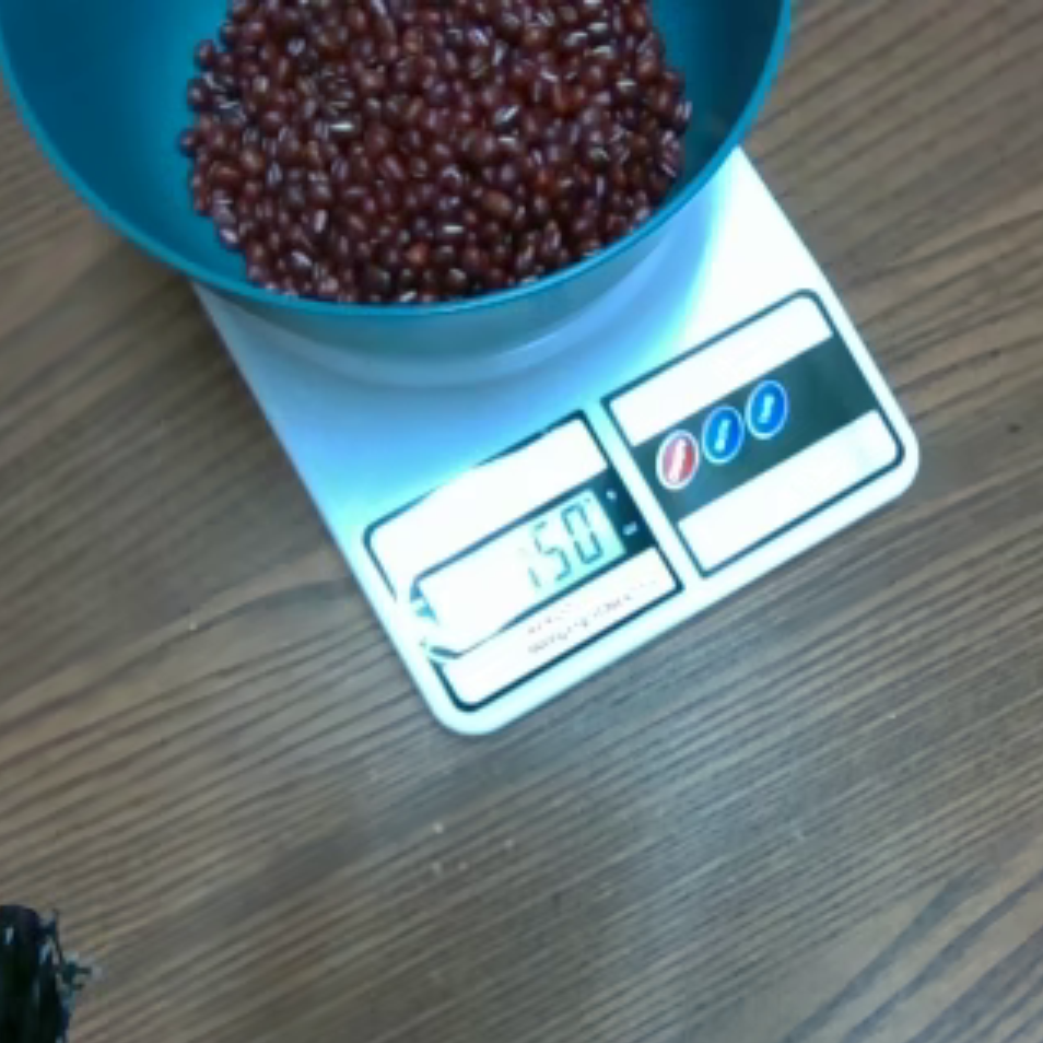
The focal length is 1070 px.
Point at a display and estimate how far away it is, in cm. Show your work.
Location: (562, 546)
Edge pixels: (434, 619), (609, 521)
Apparent size = sqrt((609 - 434)**2 + (619 - 521)**2) = 201 px
Actual size ~ 5.3 cm
Depth = focal length * actual size / apparent size = 1070 * 5.3 / 201 = 28.2 cm
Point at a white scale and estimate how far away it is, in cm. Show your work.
Location: (569, 480)
Edge pixels: (328, 522), (805, 253)
Apparent size = sqrt((805 - 328)**2 + (522 - 253)**2) = 548 px
Actual size ~ 15.1 cm
Depth = focal length * actual size / apparent size = 1070 * 15.1 / 548 = 29.5 cm
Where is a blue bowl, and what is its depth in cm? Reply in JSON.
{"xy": [96, 54], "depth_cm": 24.6}
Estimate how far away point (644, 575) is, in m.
0.288
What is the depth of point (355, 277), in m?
0.259
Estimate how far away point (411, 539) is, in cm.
28.3
